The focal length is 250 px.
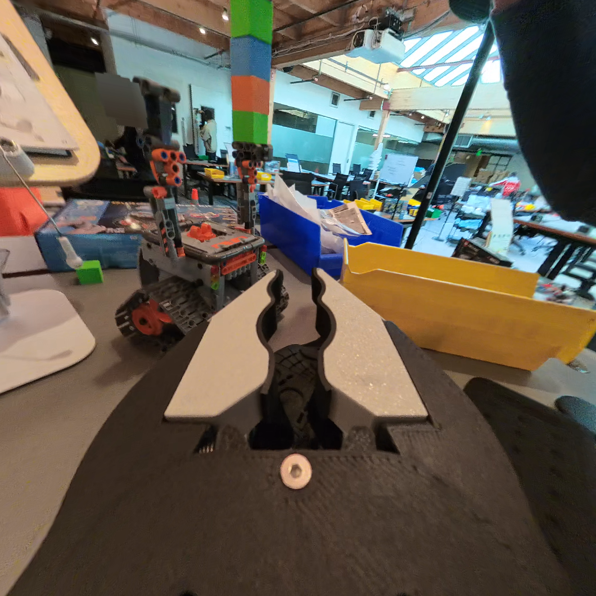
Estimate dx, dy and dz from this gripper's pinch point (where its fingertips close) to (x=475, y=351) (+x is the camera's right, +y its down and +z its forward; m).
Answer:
(0.231, 0.085, 0.174)

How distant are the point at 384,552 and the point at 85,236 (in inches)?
18.69

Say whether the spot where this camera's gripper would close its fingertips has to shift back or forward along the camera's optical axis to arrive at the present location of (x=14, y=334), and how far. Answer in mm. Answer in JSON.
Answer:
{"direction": "forward", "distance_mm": 102}

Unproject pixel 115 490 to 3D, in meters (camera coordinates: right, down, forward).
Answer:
(-0.036, 0.038, 0.050)

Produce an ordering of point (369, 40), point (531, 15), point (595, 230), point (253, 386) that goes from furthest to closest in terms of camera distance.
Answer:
point (369, 40)
point (595, 230)
point (531, 15)
point (253, 386)

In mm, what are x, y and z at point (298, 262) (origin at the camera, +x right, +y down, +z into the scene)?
(0, -72, 508)

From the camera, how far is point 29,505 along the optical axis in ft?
0.484

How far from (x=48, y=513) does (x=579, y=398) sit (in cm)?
49.2

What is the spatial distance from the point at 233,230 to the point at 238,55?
0.151m

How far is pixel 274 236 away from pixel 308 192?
3166mm

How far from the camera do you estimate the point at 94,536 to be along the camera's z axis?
0.041 meters

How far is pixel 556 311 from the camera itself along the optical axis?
0.275 metres

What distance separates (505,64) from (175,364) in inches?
16.31

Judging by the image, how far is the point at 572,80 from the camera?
0.224 m

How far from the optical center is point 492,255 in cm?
141.3

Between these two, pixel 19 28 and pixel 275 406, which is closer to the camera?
pixel 275 406

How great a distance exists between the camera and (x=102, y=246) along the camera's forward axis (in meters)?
0.377

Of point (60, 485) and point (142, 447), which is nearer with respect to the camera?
point (142, 447)

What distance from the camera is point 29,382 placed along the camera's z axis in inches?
8.43

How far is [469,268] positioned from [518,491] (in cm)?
38.4

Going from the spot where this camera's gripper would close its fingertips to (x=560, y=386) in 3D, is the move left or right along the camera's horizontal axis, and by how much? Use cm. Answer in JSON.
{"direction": "right", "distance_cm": 32.6}

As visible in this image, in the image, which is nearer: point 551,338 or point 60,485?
point 60,485

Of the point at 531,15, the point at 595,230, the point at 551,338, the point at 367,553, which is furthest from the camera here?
the point at 595,230

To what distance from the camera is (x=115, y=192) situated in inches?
43.11

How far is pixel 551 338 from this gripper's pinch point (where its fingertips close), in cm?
33.7

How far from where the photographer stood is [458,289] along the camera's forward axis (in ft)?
0.913

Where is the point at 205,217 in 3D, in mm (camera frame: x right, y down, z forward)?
(-187, -163, 507)
